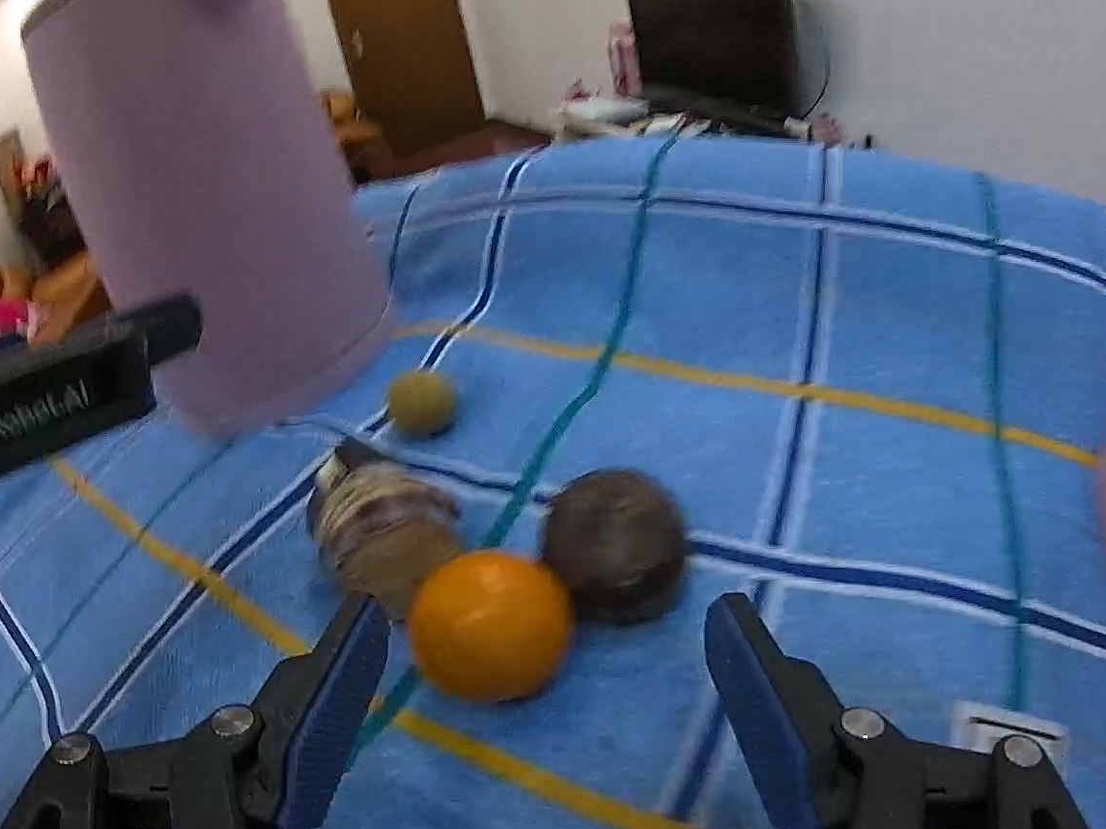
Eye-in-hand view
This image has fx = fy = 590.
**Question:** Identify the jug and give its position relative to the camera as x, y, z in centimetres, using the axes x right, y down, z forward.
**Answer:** [-13.4, -10.9, 18.4]

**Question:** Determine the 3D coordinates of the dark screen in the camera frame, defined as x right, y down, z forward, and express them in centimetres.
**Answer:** [51.0, -120.2, 139.0]

